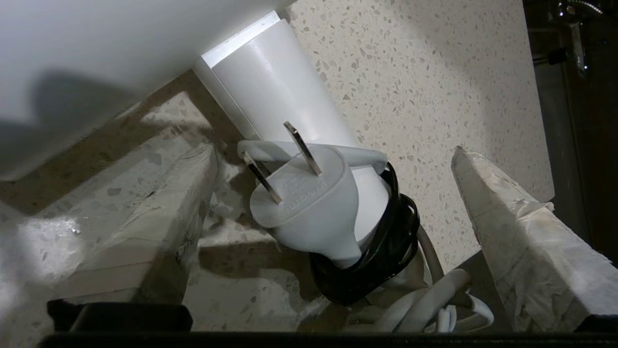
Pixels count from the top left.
Give the range difference of the spot at [389, 252] relative to the two-pin plug at [309, 198]. I need it in centimeters. Digits only. Answer: 3.4
The spot at [406, 117] or the hair dryer at [274, 87]: which one is farther away from the camera? Answer: spot at [406, 117]
So is the spot at [410, 169] further from the camera than 9 centimetres, would you say? Answer: Yes
Is it the spot at [459, 138] or the spot at [160, 90] that's closer to the camera? Answer: spot at [160, 90]
How far does the spot at [519, 159] lie from the point of view of this shot? I need it in centimeters. Digits only. Answer: 28.0
Depth of the spot at [295, 98] from the viewer? I need it in centimeters. Digits only. Answer: 10.5
how far apart the hair dryer at [274, 87] and the two-pin plug at [309, 198]
I need it in centimeters. Digits only. Answer: 4.1
